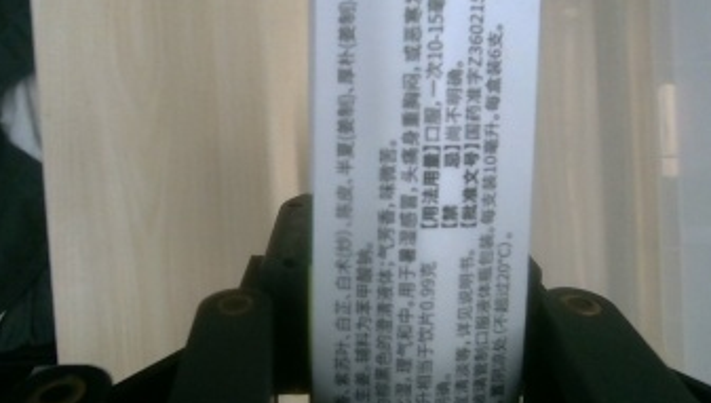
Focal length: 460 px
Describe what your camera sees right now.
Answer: A white box covered in dark Chinese text, turned sideways, stands out in the middle of the view between the black jaws of a gripper. Behind it is a pale wood-grain surface, with something dark at the left edge and a pale, whitish area at the right. The image is a little blurry.
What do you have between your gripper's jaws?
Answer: A white box with printed Chinese text
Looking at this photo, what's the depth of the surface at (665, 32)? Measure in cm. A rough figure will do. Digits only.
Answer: 34
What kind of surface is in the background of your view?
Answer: A light wood-grain surface
